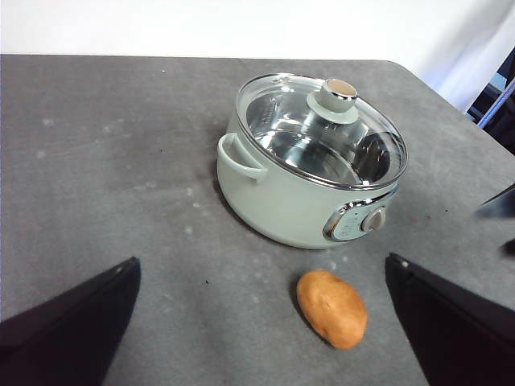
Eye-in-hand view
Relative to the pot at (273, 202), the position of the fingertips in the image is lower.
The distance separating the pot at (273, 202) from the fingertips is 31 cm.
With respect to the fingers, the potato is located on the right.
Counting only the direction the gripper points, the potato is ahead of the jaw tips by 21 cm.
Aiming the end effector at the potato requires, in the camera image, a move down.
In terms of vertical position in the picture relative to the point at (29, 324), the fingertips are further up.
